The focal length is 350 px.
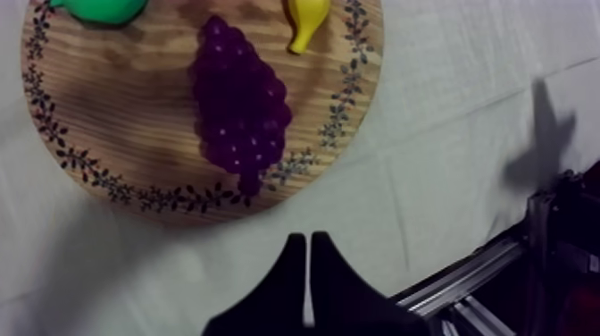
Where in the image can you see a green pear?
(100, 8)

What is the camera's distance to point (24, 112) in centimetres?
23.7

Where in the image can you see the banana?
(306, 21)

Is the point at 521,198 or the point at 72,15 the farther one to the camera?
the point at 521,198

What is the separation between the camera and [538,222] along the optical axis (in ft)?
1.203

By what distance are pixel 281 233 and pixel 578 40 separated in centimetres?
50.0

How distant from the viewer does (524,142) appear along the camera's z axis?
1.181 ft

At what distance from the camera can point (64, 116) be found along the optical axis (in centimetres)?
24.2

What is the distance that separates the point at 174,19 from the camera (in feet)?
0.833

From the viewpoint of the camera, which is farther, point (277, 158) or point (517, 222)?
point (517, 222)

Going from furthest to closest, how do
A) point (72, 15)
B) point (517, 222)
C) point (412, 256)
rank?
1. point (517, 222)
2. point (412, 256)
3. point (72, 15)

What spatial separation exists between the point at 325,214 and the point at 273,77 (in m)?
0.139

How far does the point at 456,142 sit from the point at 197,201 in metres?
0.261

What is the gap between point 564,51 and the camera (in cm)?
35.6

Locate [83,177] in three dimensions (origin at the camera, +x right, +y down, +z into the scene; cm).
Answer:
(-18.5, 0.6, 25.3)

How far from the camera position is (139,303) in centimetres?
29.7

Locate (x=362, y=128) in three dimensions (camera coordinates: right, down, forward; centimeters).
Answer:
(5.6, -3.8, 30.8)

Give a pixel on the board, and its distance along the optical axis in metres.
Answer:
[117,108], 0.258 metres

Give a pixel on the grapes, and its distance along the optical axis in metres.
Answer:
(239, 112), 0.230 metres

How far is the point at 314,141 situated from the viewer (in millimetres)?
292

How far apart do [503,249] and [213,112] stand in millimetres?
390
